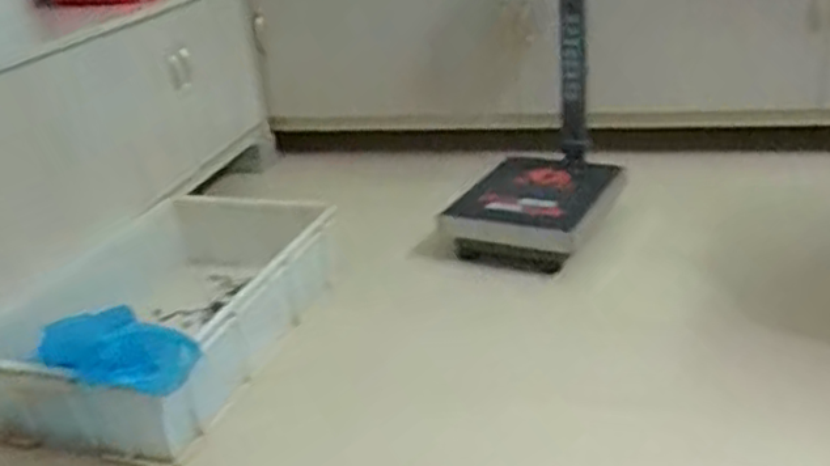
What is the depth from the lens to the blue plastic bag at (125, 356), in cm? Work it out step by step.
Opposite edges: (50, 323), (182, 383)
True size parallel to the image plane ≈ 22.6 cm
Size in pixels = √((182 - 50)² + (383 - 323)²) = 145 px
Focal length ≈ 820 px
Depth = focal length · true size / size in pixels = 820 · 22.6 / 145 = 127.8 cm
